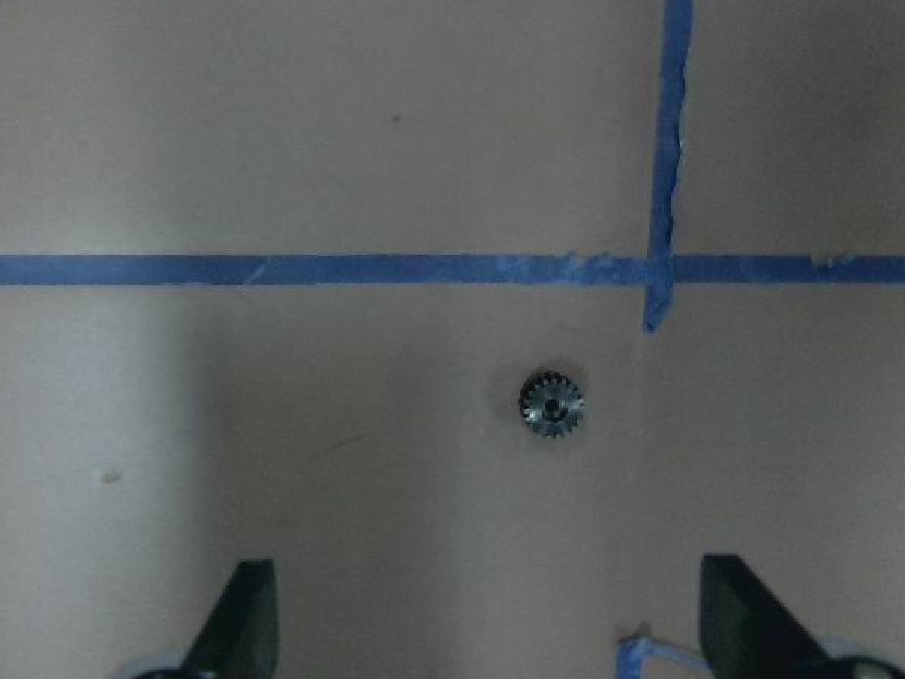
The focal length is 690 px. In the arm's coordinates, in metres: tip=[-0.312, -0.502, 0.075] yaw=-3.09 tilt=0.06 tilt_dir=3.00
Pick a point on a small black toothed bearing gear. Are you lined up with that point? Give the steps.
Small black toothed bearing gear: at (550, 397)
Spot straight below the gripper: (451, 450)
Error right in the picture ≈ 0.035 m
Error up in the picture ≈ 0.019 m
Picture right, in the arm's axes = (cos(yaw), sin(yaw)) = (cos(-3.09), sin(-3.09)) = (-0.999, -0.052)
Picture up, in the arm's axes = (-sin(yaw), cos(yaw)) = (0.052, -0.999)
Move = error right × picture right + error up × picture up = 0.035 × (-0.999, -0.052) + 0.019 × (0.052, -0.999) = (-0.034, -0.021) m
Target = tip + move = (-0.312, -0.502) + (-0.034, -0.021) = (-0.346, -0.523) m
Length of the move = √((-0.034)² + (-0.021)²) = 0.040 m
Lined up (within 0.02 m)? 0.040 ≥ 0.02, so no
